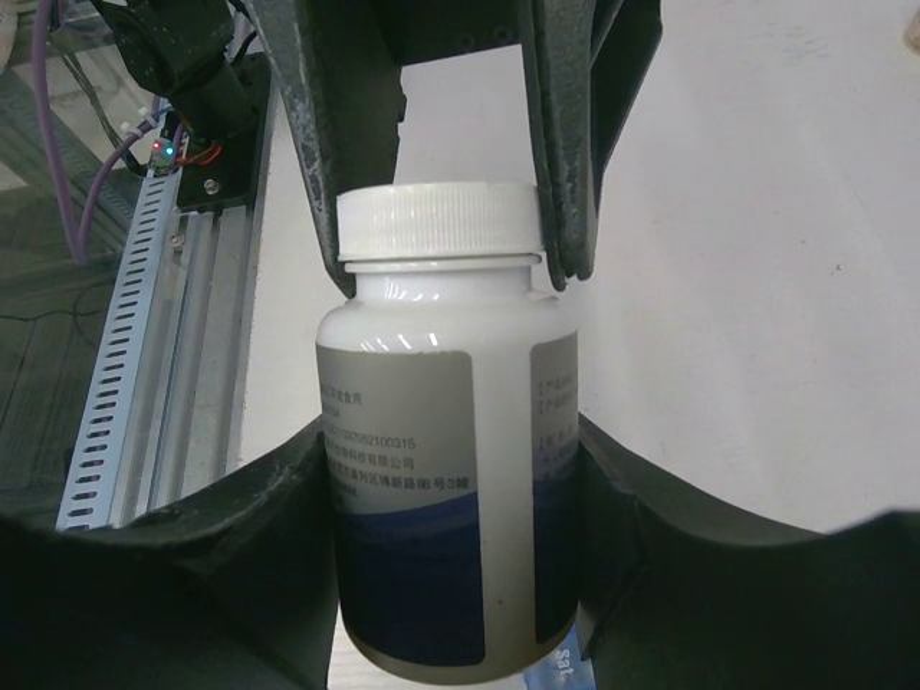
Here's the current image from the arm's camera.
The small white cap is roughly 0.4 in across.
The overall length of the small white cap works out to 1.3 in.
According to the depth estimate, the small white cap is 3.4 in from the camera.
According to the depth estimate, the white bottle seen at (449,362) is 3.4 in from the camera.
